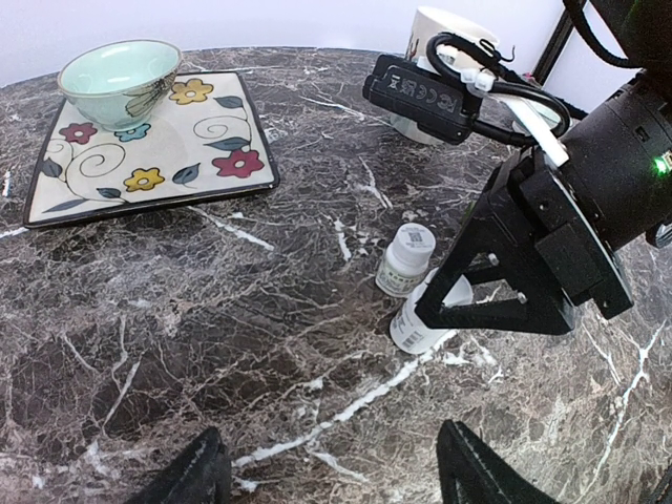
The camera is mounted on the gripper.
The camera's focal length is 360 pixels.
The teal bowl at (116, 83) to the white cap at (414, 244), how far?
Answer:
31.8 centimeters
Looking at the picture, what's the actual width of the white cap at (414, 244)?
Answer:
2.5 centimeters
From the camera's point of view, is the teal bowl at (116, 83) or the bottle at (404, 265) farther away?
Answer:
the teal bowl
